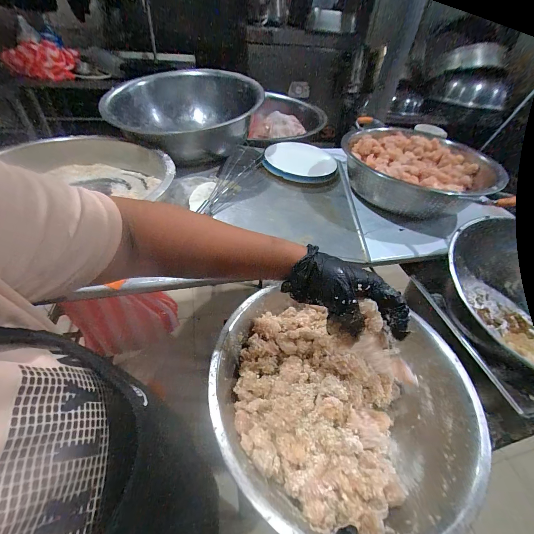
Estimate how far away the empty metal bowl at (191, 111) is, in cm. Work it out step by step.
Opposite edges: (98, 108), (265, 96)
True size ≈ 45.9 cm
Size in the image = sqrt((265 - 98)^2 + (108 - 96)^2) = 167 px
Focal length ≈ 260 px
Distance from the camera = focal length * true size / size in the image = 260 * 45.9 / 167 = 71.5 cm
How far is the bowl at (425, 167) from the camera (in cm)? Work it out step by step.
Opposite edges: (341, 145), (508, 180)
True size ≈ 42.2 cm
Size in the image = sqrt((508 - 341)^2 + (180 - 145)^2) = 171 px
Distance from the camera = focal length * true size / size in the image = 260 * 42.2 / 171 = 64.2 cm
